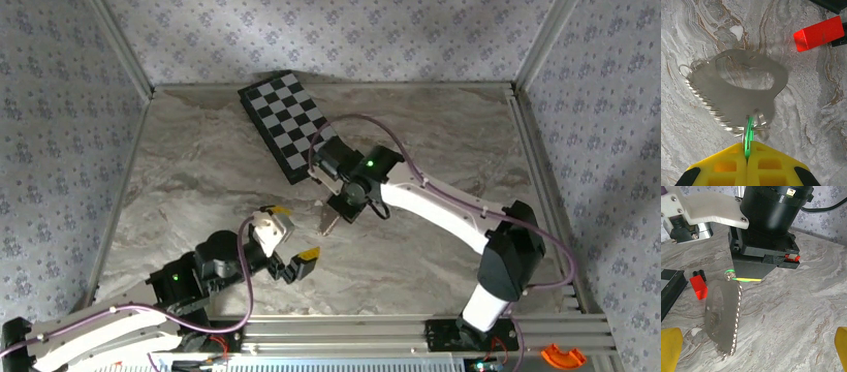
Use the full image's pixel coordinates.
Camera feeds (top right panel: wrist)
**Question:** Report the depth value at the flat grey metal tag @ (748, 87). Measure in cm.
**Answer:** 23.3 centimeters

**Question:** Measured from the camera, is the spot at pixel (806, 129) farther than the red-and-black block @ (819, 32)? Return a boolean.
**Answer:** True

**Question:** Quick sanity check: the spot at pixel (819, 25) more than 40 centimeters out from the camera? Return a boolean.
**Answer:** False

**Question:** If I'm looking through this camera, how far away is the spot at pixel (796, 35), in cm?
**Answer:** 22.7 centimeters

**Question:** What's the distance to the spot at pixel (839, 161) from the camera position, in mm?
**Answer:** 288 millimeters

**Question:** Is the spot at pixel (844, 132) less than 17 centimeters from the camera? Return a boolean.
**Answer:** False

